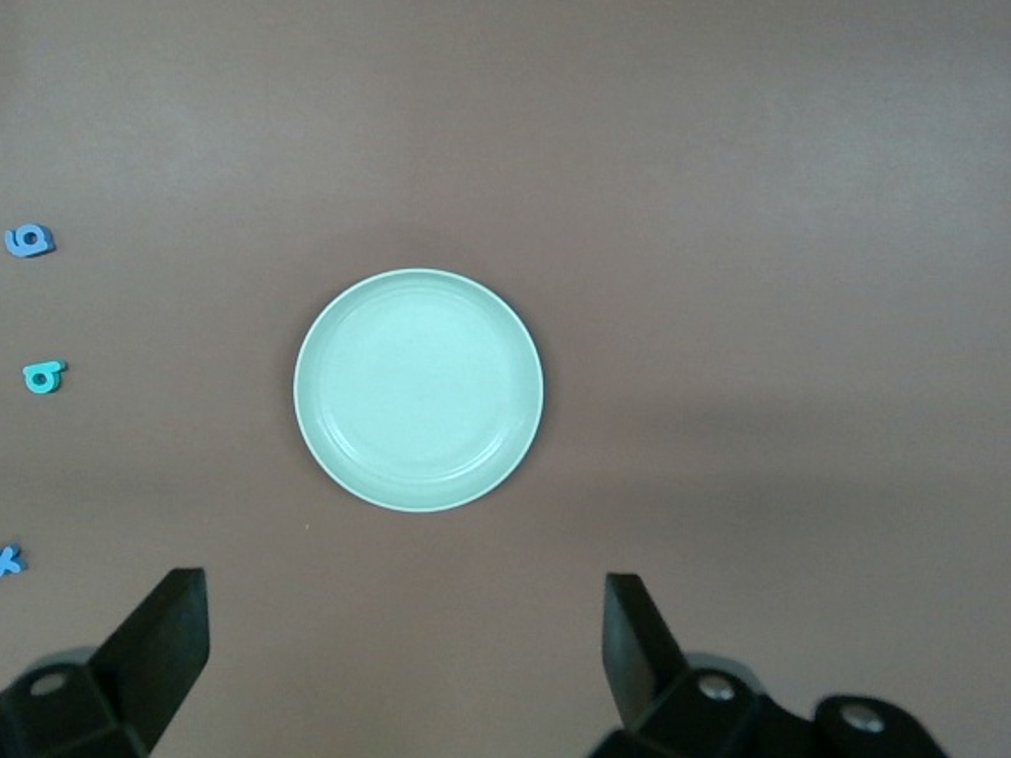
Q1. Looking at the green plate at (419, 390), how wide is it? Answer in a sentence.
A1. I'd put it at 19.9 cm.

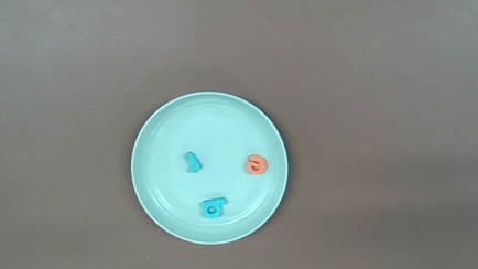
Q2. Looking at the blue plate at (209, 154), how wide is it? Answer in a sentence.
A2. I'd put it at 19.8 cm.

